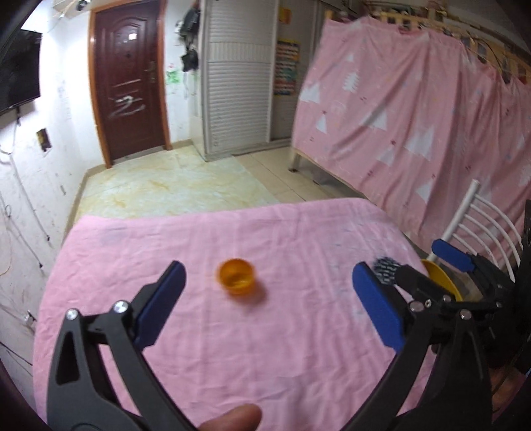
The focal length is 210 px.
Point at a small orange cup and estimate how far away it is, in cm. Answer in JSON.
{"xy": [236, 277], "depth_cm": 22.1}
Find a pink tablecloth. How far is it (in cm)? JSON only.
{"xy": [232, 348], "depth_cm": 16.1}
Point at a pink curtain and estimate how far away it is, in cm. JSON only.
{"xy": [415, 116], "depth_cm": 91.7}
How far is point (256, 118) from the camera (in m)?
2.041
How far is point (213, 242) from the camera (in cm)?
26.4
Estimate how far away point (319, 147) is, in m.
1.567
